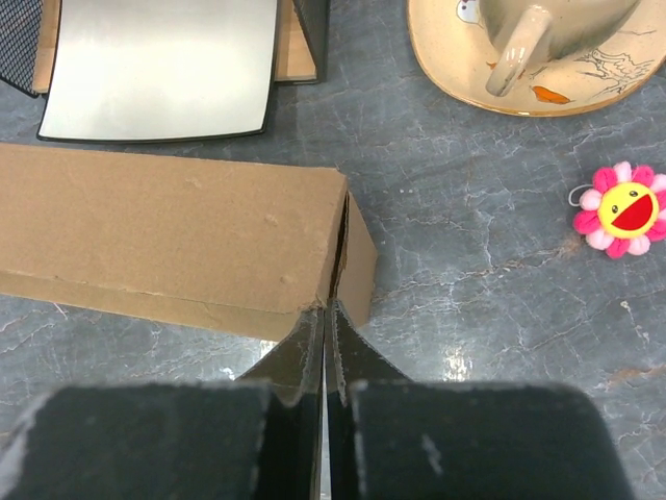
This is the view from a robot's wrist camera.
Q1. Question for the scene: gripper goes 30 centimeters ahead in its facing direction — is the saucer at (590, 85) still beyond it?
A1. no

Q2. How far forward is the box at (168, 233), measured from the fingertips along where the gripper points?
A2. I'd say 3.2 centimeters.

Q3. Estimate the left/right move needed to align the gripper with the box at (168, 233).
A3. Around 6.4 centimeters left.

Q4. Relative to the TCP, is the saucer at (590, 85) off to the right?
A4. yes

